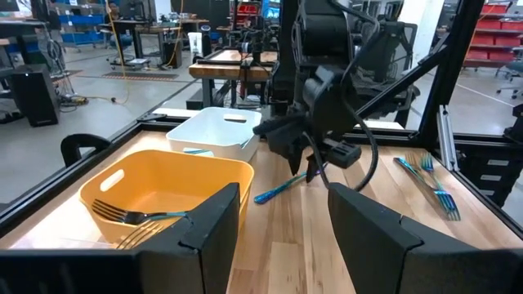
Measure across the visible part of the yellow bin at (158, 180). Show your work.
Actual size: about 21.6 cm
Edge pixels: (82, 202), (251, 181)
Apparent size = sqrt((251 - 82)^2 + (202 - 181)^2) = 170 px
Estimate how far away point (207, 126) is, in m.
0.620
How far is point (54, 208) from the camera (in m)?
0.413
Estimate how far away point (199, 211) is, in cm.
7.7
